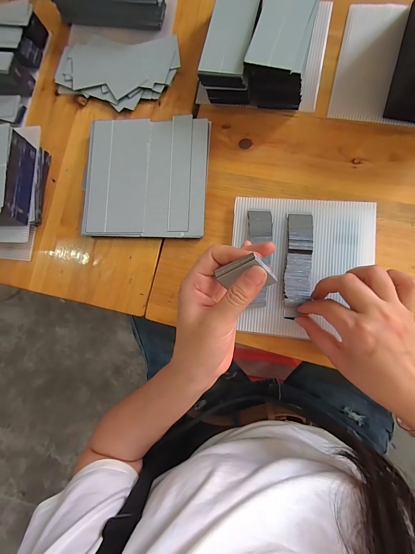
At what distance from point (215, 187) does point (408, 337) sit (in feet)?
0.86

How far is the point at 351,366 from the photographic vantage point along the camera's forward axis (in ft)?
0.80

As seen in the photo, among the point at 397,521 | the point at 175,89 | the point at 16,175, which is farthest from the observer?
the point at 175,89

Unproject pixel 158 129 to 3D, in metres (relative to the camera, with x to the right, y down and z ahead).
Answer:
(-0.064, -0.194, 0.351)

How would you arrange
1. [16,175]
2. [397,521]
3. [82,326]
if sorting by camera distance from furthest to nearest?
[82,326] > [16,175] > [397,521]

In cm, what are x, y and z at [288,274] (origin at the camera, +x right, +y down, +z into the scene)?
(9.2, -0.3, 30.7)

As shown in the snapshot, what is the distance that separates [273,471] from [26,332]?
1298mm

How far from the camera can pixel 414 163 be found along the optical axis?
321mm

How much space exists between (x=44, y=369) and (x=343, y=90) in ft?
4.46

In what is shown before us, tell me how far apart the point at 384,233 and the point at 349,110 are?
0.16m

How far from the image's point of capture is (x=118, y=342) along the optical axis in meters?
1.18

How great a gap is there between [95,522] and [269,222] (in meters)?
0.35

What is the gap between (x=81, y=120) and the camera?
1.251ft

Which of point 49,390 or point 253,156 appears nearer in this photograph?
point 253,156

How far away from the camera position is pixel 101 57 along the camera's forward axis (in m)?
0.37

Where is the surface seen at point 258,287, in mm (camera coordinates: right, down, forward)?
(39, 8, 202)

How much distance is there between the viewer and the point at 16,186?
0.32 meters

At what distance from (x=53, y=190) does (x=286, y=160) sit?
1.047 feet

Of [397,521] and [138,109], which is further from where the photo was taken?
[138,109]

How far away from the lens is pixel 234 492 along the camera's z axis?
23.3cm

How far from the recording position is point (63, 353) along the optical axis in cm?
117.5

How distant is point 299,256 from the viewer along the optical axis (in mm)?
308
